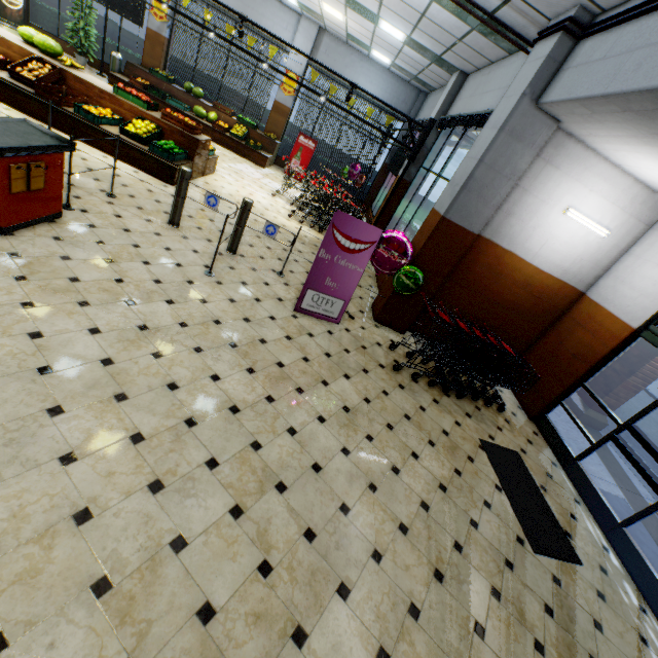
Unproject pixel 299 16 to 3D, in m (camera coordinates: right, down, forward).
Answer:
(-1.07, -11.39, 12.01)

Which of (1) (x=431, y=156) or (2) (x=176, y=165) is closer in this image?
(2) (x=176, y=165)

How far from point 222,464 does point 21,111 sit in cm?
849

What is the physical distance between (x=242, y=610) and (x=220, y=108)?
15276 mm

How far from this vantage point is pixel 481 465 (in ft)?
14.5

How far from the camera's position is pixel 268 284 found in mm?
5672

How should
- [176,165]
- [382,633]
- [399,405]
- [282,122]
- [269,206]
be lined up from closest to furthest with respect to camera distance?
[382,633], [399,405], [176,165], [269,206], [282,122]

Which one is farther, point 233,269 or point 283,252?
point 283,252

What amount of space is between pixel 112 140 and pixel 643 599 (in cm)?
1113

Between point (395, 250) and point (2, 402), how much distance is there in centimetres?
486

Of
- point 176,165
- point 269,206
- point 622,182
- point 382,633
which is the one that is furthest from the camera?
point 269,206

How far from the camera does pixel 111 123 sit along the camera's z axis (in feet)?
22.8

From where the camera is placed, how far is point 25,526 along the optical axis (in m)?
1.96

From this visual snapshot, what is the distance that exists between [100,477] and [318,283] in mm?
3701

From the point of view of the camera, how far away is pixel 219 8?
11914 mm

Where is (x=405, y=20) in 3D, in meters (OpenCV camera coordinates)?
(1.70, -6.85, 7.29)

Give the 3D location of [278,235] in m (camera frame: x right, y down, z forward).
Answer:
(-1.20, -2.19, 7.73)

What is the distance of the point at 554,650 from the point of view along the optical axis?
2.84 m

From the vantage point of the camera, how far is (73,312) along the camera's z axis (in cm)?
334

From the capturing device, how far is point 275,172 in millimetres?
13297

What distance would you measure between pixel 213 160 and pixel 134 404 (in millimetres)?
8081

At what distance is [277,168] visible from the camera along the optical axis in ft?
46.5

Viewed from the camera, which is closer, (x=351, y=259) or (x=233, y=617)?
(x=233, y=617)
